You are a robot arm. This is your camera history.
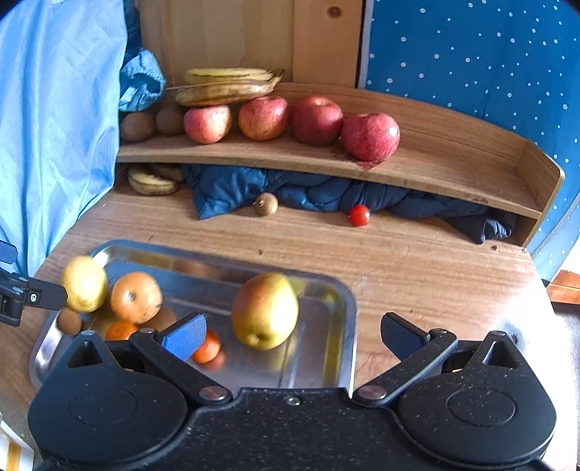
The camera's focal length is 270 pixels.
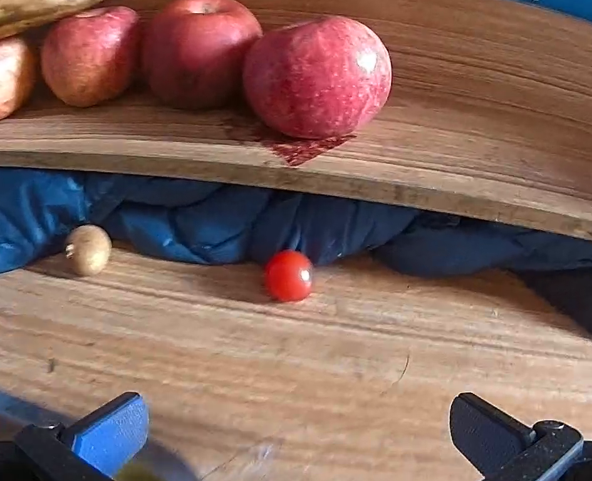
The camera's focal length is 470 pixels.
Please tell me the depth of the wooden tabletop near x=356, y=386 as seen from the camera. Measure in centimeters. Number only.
19.9
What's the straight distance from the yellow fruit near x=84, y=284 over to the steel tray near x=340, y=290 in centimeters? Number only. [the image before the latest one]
24.3
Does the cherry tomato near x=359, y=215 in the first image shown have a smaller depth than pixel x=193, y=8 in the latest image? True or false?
False.
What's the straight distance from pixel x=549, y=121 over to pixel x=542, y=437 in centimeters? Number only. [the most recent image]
23.3
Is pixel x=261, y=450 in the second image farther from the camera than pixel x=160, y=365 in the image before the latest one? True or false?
True.
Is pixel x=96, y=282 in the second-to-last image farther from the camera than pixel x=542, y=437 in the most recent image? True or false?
True.
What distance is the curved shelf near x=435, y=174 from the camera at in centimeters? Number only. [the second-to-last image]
29.8
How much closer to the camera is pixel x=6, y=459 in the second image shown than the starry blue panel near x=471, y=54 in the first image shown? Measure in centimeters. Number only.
16.2
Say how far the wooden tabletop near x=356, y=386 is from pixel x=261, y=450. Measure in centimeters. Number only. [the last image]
5.1
